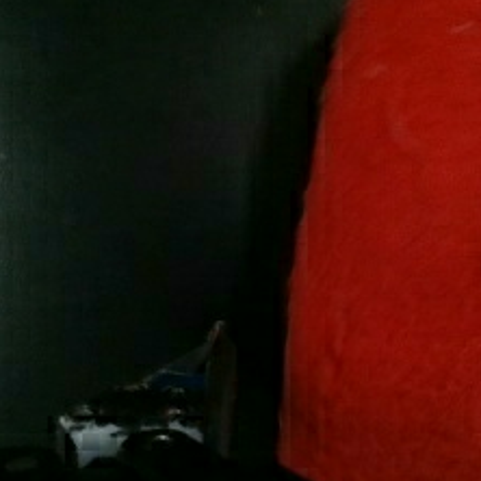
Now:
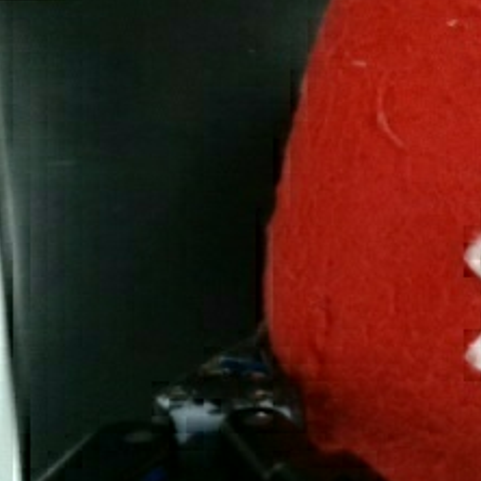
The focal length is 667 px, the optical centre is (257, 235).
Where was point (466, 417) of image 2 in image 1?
moved
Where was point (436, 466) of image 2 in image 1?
moved
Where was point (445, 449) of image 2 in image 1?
moved
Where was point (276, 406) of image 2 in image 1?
on the gripper
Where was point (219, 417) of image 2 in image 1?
on the gripper
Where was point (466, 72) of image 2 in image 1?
moved
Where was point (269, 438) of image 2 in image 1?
on the gripper
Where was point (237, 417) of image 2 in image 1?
on the gripper
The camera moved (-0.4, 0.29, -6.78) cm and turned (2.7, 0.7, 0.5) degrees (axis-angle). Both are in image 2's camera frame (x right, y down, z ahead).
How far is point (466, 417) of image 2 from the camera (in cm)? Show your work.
Same point in image 1: it moved, so can't triangulate
Depth by eye: about 12.7 cm
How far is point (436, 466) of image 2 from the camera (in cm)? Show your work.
Same point in image 1: it moved, so can't triangulate
Depth by eye: about 13.1 cm
